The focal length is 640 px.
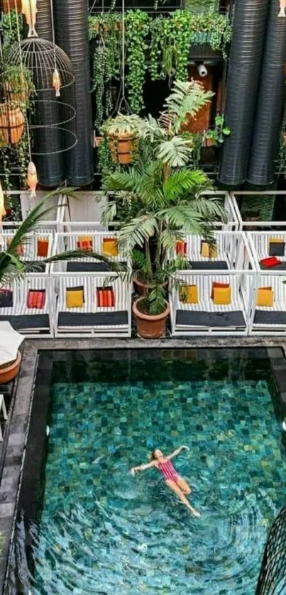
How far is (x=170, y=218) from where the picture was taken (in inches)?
396

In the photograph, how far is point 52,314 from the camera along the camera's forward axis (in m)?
11.4

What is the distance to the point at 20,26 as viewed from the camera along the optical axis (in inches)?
459

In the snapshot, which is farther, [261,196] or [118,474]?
[261,196]

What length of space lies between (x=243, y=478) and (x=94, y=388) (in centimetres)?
295

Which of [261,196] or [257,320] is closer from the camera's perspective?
[257,320]

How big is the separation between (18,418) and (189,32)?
756 centimetres

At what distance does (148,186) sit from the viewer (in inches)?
411

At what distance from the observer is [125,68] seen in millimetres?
12570

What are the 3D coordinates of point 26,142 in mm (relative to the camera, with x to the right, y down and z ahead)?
(-2273, -3035, 12555)

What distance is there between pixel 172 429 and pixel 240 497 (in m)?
1.56

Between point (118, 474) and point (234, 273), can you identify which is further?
point (234, 273)

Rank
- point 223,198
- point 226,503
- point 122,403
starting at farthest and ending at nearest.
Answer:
1. point 223,198
2. point 122,403
3. point 226,503

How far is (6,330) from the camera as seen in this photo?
34.1 feet

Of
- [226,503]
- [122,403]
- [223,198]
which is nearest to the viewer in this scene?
[226,503]

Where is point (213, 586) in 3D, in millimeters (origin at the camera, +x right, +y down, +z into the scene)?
(858, 3501, 7773)

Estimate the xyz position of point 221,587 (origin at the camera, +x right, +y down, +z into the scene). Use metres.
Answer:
(0.94, 3.50, 7.76)

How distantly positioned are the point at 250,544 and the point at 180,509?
1.02 m

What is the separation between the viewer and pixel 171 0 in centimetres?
1249

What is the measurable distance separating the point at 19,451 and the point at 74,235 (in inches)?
188

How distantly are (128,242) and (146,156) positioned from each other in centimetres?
177

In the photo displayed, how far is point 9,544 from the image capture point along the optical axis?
8016 mm

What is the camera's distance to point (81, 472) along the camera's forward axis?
9.23 metres
